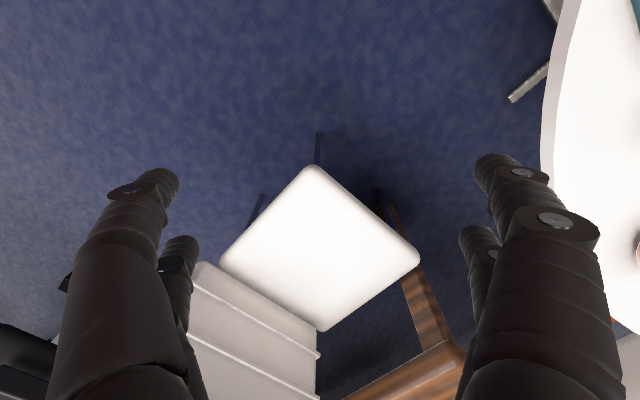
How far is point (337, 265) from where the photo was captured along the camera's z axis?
80.5cm

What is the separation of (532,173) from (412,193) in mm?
1180

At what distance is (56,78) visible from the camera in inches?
40.43

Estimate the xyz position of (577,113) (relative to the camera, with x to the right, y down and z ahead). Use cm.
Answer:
(30.3, -10.2, 33.2)

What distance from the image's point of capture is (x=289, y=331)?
824 mm

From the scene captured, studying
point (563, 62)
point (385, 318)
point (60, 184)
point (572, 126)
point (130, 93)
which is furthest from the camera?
point (385, 318)

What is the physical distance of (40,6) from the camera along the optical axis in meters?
0.925

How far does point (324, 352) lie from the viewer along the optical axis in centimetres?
175.1

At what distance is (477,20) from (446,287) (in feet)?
3.936

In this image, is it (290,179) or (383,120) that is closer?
(383,120)

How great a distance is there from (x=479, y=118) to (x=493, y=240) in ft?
3.734

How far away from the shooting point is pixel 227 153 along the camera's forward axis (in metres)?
1.154

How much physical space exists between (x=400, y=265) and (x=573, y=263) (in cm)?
78.6

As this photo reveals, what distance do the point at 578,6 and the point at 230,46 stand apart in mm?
951

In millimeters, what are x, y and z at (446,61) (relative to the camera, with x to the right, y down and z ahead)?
(443, -485, 988)

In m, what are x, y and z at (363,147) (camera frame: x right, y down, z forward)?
(0.175, -0.211, 1.136)

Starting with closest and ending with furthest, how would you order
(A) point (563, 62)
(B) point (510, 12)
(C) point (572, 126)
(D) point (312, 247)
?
(A) point (563, 62) → (C) point (572, 126) → (D) point (312, 247) → (B) point (510, 12)

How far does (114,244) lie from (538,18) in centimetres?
130.1

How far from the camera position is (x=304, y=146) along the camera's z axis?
3.730 ft

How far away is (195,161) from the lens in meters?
1.171

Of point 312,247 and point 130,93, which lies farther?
point 130,93

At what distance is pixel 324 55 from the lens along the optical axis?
3.227 feet

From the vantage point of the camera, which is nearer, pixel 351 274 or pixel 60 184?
pixel 351 274
